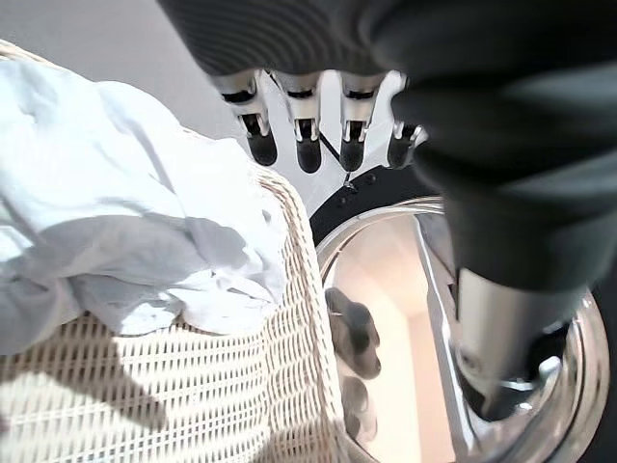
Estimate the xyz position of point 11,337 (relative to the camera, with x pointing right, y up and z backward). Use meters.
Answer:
(-0.177, -0.051, -0.175)

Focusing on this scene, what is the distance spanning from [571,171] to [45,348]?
272mm

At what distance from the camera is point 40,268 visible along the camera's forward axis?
17.5 cm

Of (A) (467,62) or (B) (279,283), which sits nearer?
(A) (467,62)

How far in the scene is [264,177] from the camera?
0.301 metres

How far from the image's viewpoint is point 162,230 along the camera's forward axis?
0.207 m

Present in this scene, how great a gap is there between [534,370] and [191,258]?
21.7 cm

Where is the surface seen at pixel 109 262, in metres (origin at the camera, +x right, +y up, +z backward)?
(-0.135, -0.009, -0.199)

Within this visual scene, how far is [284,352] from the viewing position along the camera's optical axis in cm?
30.4

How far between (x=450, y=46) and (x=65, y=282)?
238mm

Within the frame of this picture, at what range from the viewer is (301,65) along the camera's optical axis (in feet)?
0.255

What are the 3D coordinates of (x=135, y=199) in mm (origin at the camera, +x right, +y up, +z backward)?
(-112, 31, -190)

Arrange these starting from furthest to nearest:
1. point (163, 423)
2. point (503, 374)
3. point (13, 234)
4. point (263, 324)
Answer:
point (263, 324)
point (163, 423)
point (13, 234)
point (503, 374)

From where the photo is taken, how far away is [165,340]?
0.252m

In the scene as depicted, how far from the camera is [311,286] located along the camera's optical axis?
0.311m

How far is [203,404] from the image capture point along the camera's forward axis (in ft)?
0.841

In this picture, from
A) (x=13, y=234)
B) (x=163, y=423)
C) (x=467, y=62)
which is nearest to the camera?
(x=467, y=62)

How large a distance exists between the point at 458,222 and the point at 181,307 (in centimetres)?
24.4

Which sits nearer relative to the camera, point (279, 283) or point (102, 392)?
point (102, 392)

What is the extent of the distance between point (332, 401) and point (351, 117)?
0.784 ft

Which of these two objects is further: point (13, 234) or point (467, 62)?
point (13, 234)

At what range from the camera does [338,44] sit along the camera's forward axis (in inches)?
2.75

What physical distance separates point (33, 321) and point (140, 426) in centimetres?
10.2
